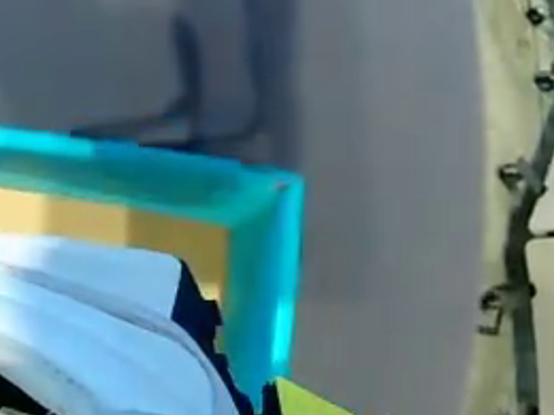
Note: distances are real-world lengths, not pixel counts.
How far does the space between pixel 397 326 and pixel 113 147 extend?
28.1 cm

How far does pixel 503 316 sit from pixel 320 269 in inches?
47.18

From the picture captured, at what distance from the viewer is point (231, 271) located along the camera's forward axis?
12.32 inches

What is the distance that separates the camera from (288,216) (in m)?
0.199

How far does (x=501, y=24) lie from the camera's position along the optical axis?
1454mm

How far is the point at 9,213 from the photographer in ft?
0.938

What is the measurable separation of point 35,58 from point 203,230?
0.194 metres

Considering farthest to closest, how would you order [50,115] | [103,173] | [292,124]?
1. [292,124]
2. [50,115]
3. [103,173]

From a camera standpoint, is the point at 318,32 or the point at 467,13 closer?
the point at 318,32

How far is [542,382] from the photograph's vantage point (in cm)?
117.5

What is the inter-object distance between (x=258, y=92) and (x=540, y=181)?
1280 mm

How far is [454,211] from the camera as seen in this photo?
1.287ft

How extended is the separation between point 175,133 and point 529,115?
1.498m

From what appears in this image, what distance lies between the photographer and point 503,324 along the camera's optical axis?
4.216 ft

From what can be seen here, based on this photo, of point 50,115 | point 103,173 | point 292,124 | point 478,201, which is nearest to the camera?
point 103,173

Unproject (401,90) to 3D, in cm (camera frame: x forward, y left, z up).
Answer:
(39.0, -11.4, 10.6)

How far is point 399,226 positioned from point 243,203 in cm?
18.0

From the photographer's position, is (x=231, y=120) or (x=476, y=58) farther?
(x=476, y=58)

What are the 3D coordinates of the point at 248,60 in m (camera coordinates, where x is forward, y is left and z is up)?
(0.354, 0.022, 0.120)

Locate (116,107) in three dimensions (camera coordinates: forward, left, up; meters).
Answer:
(0.322, 0.121, 0.077)

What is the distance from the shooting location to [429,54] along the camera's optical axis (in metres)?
0.405

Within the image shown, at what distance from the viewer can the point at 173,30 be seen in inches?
13.39

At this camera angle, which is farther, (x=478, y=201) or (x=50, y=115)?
(x=478, y=201)
